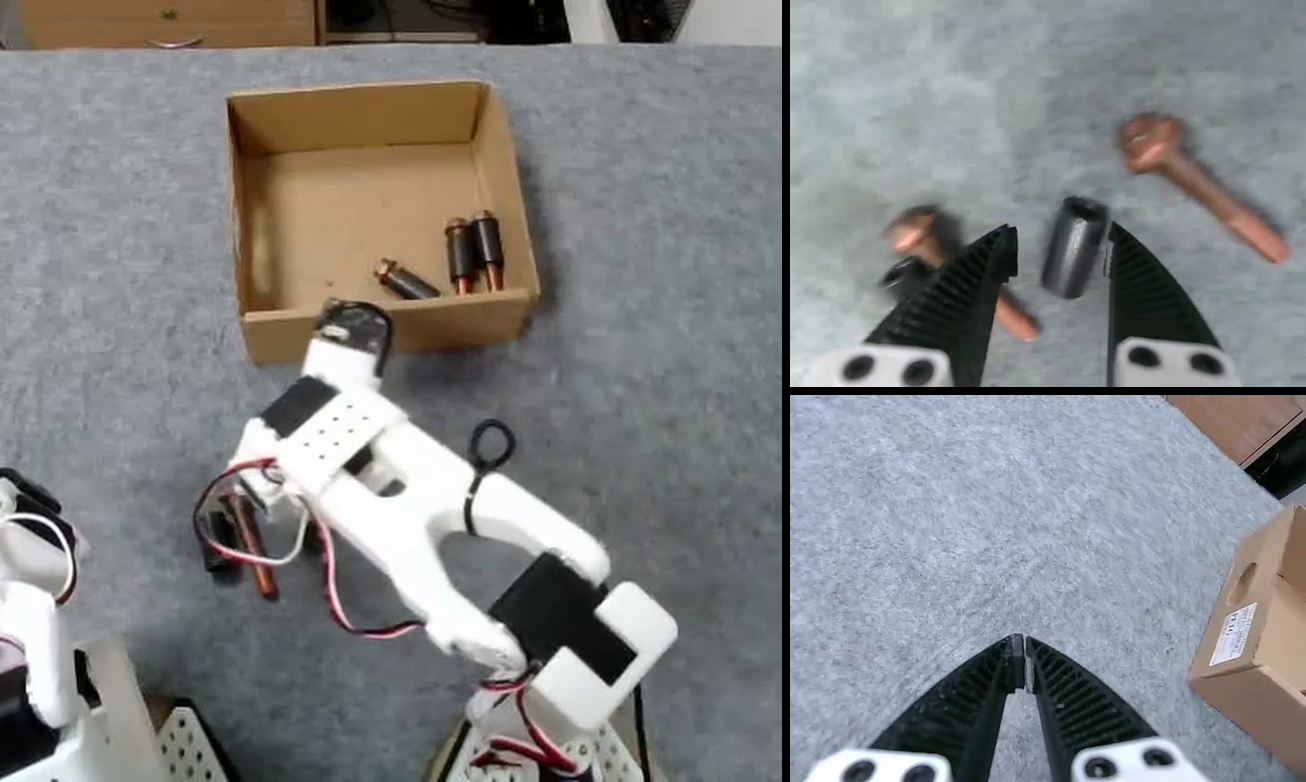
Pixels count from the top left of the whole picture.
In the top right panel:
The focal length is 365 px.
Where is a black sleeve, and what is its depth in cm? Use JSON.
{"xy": [1074, 246], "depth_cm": 12.2}
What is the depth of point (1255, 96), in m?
0.108
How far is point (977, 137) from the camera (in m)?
0.118
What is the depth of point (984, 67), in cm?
10.7
